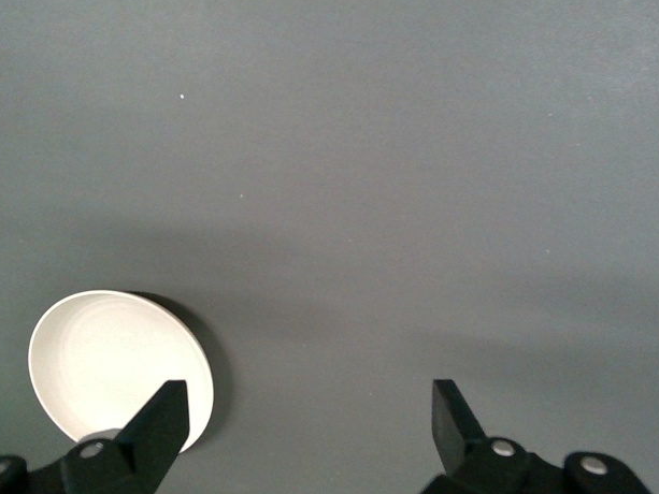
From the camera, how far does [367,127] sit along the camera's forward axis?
1.172 feet

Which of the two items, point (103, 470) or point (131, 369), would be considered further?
point (131, 369)

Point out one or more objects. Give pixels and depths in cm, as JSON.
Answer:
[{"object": "plate", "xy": [112, 375], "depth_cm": 44.5}]

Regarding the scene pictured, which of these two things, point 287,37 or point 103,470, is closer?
point 103,470

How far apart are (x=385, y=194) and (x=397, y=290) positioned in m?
0.09

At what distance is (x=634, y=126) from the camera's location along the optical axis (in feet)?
1.10

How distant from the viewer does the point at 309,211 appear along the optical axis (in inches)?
15.03

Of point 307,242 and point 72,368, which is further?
point 72,368

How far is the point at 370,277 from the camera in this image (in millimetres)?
392

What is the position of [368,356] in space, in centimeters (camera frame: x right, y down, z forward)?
(3.8, 10.8, 41.3)

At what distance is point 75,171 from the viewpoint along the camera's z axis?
39.5 centimetres

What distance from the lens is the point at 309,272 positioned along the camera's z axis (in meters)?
0.40

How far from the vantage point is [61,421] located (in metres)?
0.45

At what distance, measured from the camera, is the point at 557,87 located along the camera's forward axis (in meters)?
0.33

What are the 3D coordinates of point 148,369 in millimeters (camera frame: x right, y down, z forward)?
(-192, 131, 440)

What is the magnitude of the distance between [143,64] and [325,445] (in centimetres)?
41.5

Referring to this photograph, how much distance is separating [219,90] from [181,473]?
42.1 cm

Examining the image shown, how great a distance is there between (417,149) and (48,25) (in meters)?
0.34
